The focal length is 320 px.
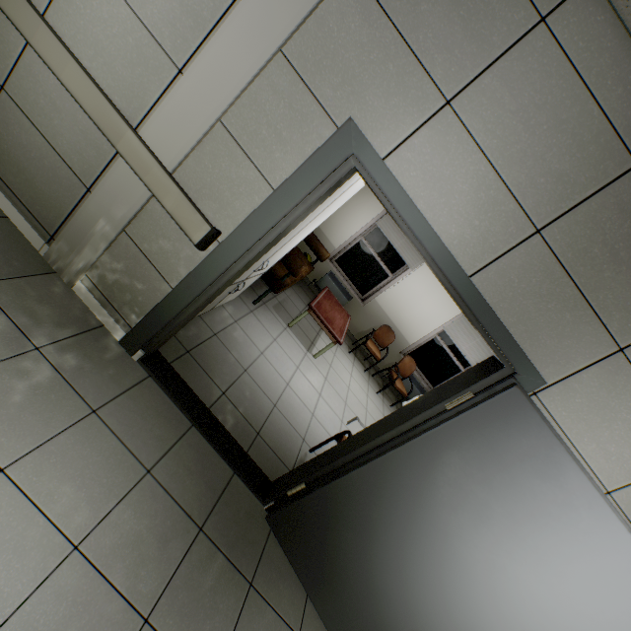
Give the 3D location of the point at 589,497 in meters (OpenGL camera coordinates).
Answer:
(1.47, -0.98, -1.69)

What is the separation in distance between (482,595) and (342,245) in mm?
5830

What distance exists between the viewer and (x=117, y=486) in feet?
5.89

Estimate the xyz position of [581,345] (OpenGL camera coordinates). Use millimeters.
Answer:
(1494, -169, -1773)

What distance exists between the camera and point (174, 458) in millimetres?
2158

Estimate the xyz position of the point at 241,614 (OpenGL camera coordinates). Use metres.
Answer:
(-0.45, -1.81, -1.91)

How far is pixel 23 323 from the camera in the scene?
6.28 feet

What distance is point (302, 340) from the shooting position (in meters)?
5.05

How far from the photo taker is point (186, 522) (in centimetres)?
198

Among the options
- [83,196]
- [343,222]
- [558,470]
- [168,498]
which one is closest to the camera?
[558,470]

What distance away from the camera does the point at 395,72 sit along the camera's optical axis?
63.4 inches

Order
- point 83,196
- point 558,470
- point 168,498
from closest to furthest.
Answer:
point 558,470 → point 168,498 → point 83,196

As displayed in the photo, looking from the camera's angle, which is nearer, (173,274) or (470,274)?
(470,274)

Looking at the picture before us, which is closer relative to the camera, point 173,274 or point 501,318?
point 501,318

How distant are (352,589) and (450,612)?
62 cm

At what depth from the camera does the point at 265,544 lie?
232 cm

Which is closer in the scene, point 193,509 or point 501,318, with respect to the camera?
point 501,318

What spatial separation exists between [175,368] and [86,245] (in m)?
1.12

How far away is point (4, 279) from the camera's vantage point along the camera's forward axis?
1.98m

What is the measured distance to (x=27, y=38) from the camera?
1.88m

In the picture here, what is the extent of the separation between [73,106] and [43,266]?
1.08 meters

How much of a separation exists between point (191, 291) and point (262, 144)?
1029mm

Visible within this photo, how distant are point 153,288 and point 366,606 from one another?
264 centimetres
